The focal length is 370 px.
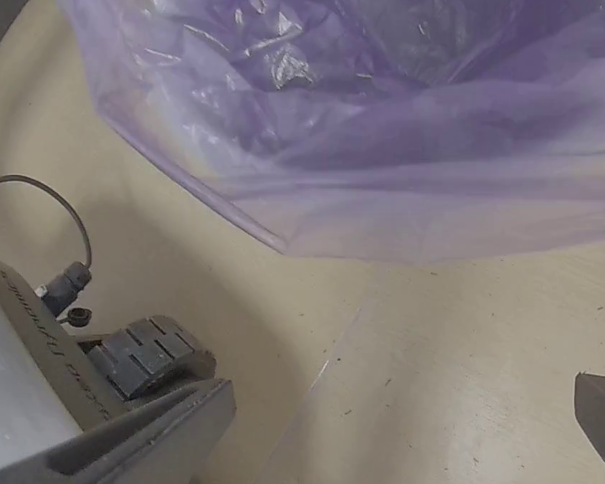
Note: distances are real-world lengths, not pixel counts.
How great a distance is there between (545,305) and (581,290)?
0.038 metres

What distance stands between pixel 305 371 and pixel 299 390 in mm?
19

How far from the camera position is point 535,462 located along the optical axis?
26.8 centimetres

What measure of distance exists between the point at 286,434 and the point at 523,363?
0.763 feet

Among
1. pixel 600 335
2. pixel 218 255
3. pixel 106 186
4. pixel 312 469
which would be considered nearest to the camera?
pixel 600 335

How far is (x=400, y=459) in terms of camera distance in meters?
0.311

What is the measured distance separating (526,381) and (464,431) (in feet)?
0.235

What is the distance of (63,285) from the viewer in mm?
335

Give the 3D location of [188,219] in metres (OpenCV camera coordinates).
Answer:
(-0.128, -0.024, 0.420)

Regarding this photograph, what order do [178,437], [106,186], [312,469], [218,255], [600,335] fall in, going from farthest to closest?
[106,186] → [218,255] → [312,469] → [600,335] → [178,437]

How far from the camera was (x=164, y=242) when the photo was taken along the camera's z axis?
426 millimetres

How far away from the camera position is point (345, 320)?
34.5 cm

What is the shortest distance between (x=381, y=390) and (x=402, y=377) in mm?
23

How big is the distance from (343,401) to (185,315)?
0.612 ft

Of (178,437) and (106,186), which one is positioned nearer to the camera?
(178,437)

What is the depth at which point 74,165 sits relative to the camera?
19.84 inches

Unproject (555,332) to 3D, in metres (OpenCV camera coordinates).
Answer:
(0.220, 0.087, 0.278)

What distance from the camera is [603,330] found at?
0.858ft

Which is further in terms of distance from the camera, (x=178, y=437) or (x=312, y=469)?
(x=312, y=469)

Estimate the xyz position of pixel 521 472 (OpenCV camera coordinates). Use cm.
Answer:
(18.4, 21.7, 27.1)

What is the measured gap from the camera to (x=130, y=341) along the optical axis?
0.291m

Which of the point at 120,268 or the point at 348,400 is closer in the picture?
the point at 348,400

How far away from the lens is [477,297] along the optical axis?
30.8 centimetres
